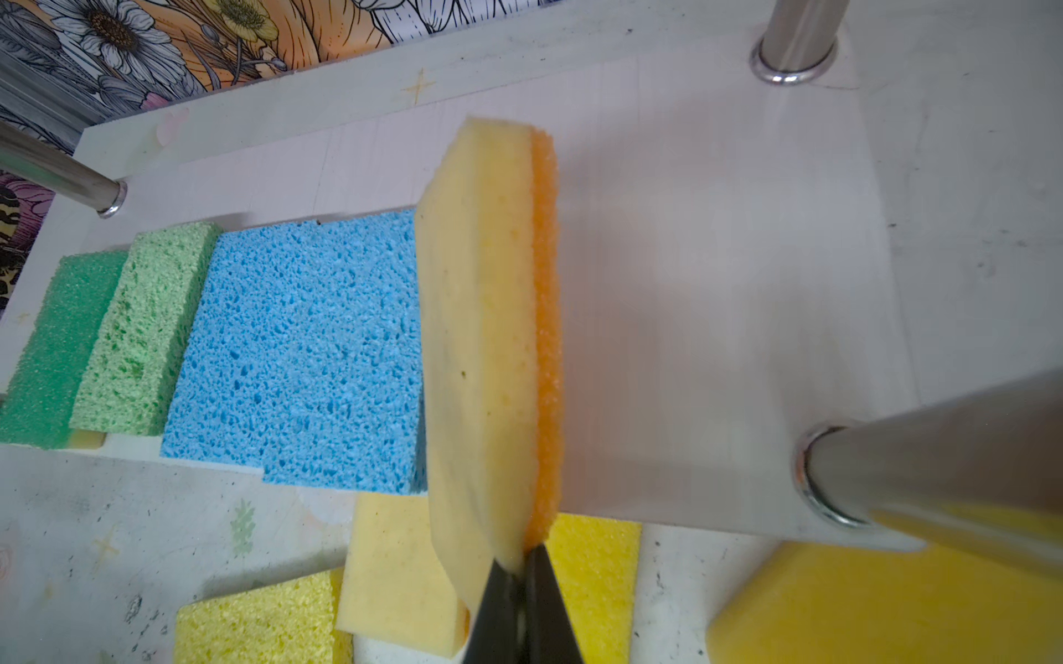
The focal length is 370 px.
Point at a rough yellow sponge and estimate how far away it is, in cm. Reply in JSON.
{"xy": [274, 623], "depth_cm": 21.8}
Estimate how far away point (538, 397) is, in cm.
7.9
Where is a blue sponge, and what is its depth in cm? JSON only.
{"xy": [297, 397], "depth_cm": 16.9}
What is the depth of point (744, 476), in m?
0.12
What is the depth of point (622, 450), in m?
0.14
